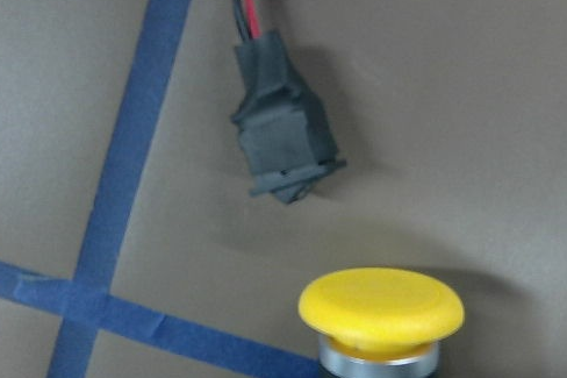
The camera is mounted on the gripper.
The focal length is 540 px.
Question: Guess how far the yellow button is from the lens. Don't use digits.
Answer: One hundred twenty-two millimetres.

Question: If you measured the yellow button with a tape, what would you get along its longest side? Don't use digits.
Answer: Thirty-eight millimetres.

